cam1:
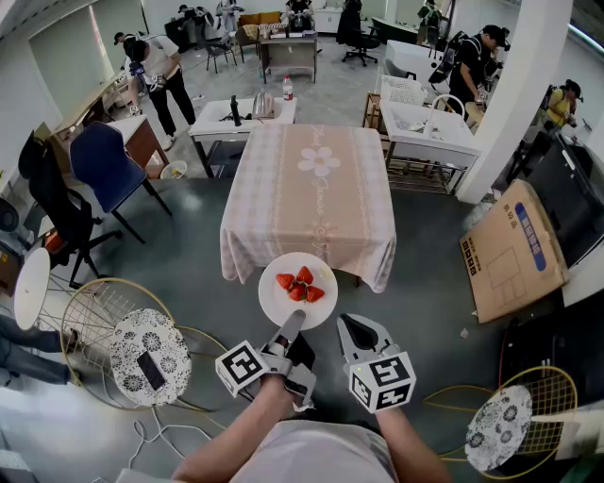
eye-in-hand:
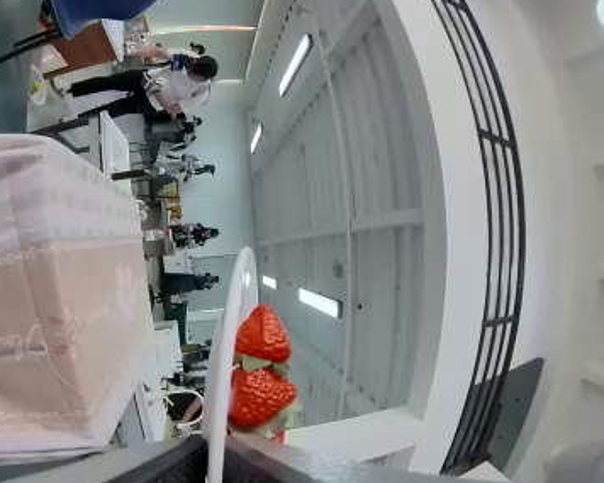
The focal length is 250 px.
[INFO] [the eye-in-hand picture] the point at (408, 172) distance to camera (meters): 2.33
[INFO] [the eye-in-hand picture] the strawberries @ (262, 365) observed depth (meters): 0.12
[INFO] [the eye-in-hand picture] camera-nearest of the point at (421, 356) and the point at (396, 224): point at (421, 356)
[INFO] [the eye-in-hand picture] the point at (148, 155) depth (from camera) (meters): 4.03
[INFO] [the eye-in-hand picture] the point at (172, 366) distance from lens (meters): 1.62
